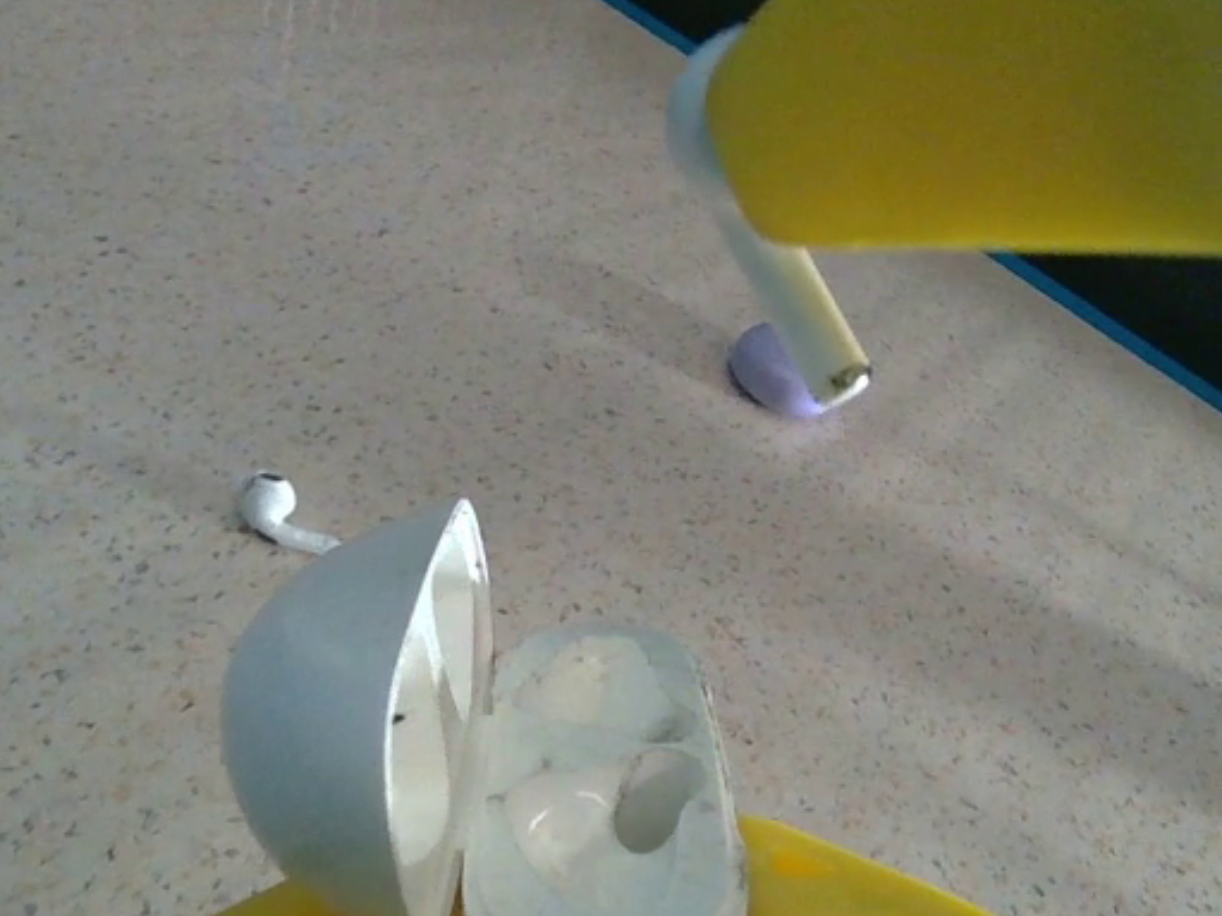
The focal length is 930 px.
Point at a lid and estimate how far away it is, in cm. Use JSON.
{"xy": [362, 670], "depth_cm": 6.0}
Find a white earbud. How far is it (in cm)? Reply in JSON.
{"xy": [266, 503], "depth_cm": 25.8}
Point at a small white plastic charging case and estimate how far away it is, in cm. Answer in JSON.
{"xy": [575, 797], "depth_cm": 6.8}
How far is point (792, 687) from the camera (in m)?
0.293
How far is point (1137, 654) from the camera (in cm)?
36.7
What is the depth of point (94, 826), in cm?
19.7
